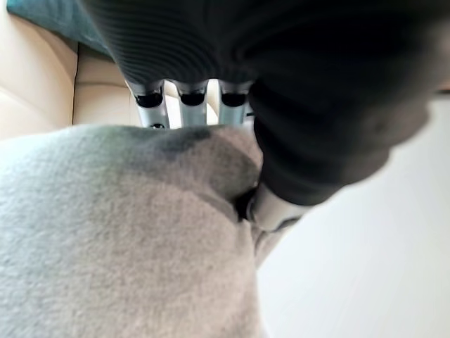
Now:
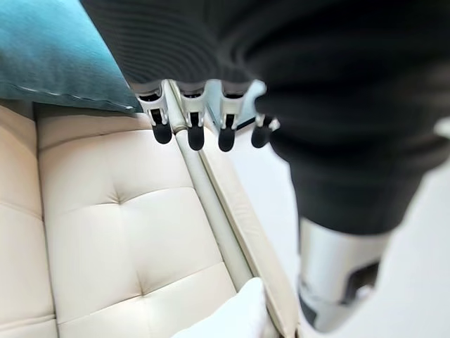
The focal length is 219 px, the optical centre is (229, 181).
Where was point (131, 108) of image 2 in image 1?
hidden
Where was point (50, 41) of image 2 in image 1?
out of view
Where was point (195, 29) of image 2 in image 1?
on the gripper
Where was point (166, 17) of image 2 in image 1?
on the gripper
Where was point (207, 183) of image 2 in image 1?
hidden
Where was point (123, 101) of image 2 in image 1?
hidden
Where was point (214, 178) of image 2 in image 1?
hidden
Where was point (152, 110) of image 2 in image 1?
on the gripper
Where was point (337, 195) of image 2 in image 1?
on the gripper
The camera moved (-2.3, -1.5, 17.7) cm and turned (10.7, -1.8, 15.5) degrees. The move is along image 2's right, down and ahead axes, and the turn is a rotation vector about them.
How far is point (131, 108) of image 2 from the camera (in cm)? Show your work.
Match in image 1: hidden, so can't triangulate
Depth by eye: about 55.8 cm
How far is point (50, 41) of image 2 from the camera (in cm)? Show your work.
Match in image 1: out of view, so can't triangulate
Depth by eye: about 37.2 cm
